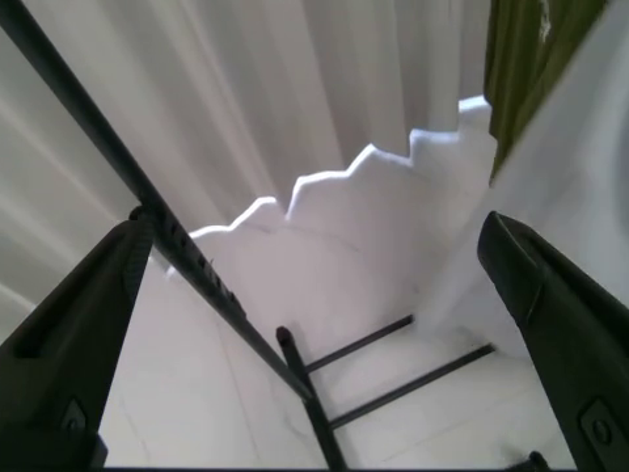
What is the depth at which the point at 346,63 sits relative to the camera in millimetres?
1125

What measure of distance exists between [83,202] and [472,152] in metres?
1.15

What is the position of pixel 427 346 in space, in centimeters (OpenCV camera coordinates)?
(26.9, 26.5, 102.3)

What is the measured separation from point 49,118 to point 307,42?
622 mm

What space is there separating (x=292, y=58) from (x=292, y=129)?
21.3 centimetres

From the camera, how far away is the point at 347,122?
4.193 ft

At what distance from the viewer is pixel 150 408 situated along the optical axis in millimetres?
1069

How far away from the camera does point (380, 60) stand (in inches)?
44.73

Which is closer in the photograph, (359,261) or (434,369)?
(434,369)

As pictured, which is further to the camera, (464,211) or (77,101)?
(464,211)

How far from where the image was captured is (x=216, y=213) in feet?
4.35

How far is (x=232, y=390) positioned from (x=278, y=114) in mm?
738

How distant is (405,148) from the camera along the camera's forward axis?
1354 mm

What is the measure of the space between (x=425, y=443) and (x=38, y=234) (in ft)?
3.61

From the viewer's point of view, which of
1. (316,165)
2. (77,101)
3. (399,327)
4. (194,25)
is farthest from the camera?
(316,165)

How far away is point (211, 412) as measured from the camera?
103.4 centimetres

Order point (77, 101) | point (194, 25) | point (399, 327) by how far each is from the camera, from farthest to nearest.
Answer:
point (399, 327) > point (194, 25) > point (77, 101)

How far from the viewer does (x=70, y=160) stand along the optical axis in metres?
0.97

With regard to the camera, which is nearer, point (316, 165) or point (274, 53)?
point (274, 53)

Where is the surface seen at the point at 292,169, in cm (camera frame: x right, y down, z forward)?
(-6.8, -20.5, 131.5)

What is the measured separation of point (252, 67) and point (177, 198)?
1.459 ft

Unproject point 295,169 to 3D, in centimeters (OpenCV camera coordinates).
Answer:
(-6.0, -20.6, 132.1)

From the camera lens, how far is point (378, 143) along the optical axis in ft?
4.52
